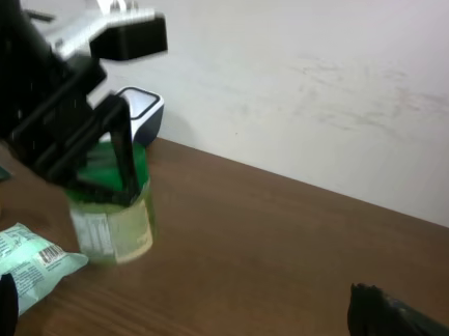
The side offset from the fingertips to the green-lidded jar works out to 4.6 cm left.
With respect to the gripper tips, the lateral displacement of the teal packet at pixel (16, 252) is 13.6 cm left.
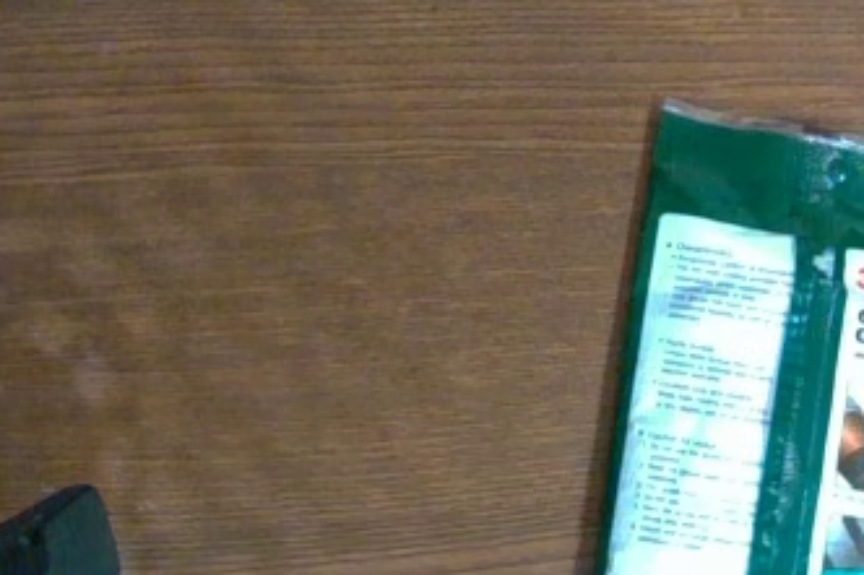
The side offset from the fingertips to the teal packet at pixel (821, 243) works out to 10.7 cm right.
